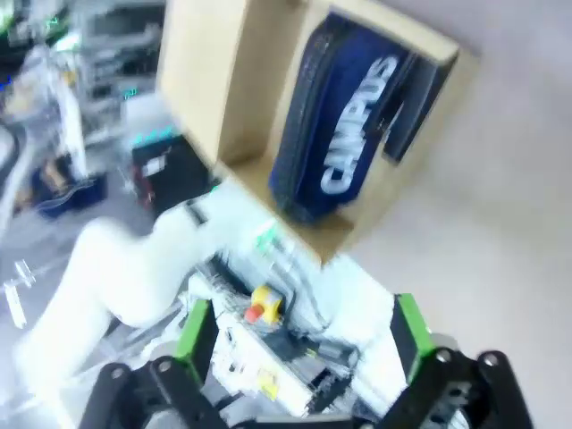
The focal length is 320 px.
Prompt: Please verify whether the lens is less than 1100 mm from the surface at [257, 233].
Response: Yes

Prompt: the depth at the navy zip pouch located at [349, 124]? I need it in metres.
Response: Depth: 0.262 m.

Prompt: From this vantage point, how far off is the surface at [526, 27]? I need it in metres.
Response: Close to 0.167 m.

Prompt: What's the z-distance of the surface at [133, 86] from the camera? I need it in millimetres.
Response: Somewhere near 1851 mm.

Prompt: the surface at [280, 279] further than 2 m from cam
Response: No

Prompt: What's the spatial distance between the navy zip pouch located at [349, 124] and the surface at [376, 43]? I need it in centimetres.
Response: Just about 7.4 cm.

